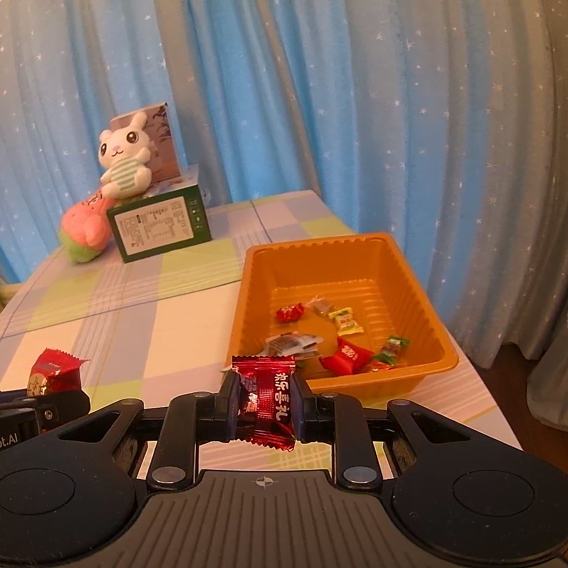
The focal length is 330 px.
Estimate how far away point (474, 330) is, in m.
1.116
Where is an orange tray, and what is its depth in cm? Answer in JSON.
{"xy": [363, 273], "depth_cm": 47.9}
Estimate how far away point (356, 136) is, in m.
0.825
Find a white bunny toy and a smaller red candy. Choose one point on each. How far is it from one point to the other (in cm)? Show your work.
White bunny toy: pixel (125, 148), depth: about 58.3 cm
Smaller red candy: pixel (287, 314), depth: about 42.6 cm
Difference across the image: about 46.0 cm
Depth difference = 58.3 - 42.6 = 15.7 cm
Distance = sqrt(difference across the image^2 + depth difference^2) = sqrt(46.0^2 + 15.7^2) = 48.6 cm
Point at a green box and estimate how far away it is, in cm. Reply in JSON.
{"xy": [164, 219], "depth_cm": 63.7}
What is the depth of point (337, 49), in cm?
65.8
